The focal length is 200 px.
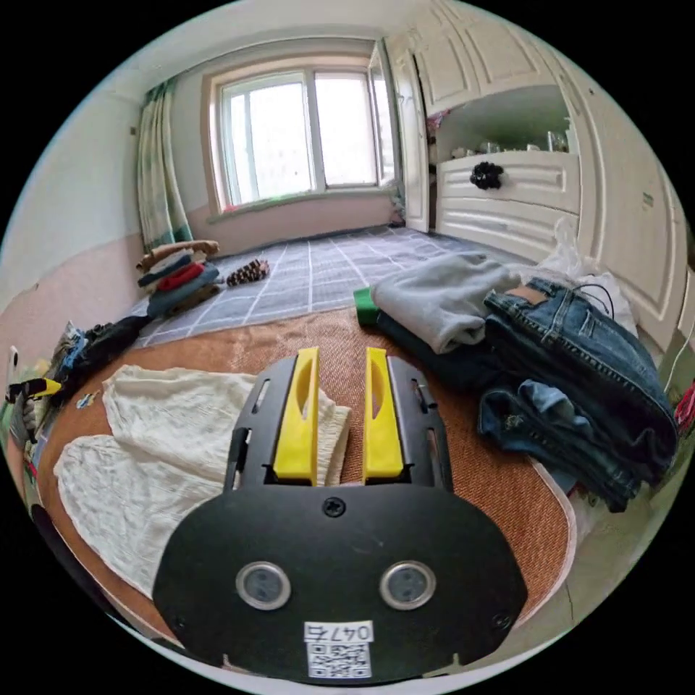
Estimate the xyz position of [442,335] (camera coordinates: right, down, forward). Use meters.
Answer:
(0.168, -0.035, 0.349)

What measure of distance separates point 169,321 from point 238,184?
269.4 cm

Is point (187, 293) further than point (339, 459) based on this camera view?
Yes

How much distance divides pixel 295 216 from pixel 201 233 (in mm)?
1311

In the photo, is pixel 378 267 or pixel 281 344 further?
pixel 378 267

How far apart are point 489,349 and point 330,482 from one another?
0.388 metres

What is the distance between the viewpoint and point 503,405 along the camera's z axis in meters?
0.300

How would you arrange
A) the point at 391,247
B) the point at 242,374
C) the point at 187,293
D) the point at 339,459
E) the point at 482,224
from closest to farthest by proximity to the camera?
the point at 339,459, the point at 242,374, the point at 187,293, the point at 482,224, the point at 391,247

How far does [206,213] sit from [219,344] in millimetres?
2682

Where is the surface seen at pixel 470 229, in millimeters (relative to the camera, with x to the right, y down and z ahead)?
(971, -1008, 1291)

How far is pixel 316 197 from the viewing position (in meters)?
2.217

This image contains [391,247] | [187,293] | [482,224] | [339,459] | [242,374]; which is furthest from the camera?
[391,247]

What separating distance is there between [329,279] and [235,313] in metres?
0.498

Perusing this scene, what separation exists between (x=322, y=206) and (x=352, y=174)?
82.8cm

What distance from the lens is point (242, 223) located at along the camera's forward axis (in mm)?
2170

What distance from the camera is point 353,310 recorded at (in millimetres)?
713

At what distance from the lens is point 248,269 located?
3.798ft

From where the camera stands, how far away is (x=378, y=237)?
2.160 metres

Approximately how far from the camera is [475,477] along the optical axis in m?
0.255

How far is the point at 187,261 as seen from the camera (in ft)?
2.807

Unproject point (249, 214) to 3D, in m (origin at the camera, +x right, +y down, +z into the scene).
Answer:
(-1.331, -1.843, 2.133)

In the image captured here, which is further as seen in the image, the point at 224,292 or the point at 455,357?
the point at 224,292

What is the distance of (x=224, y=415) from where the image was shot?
39.3 cm
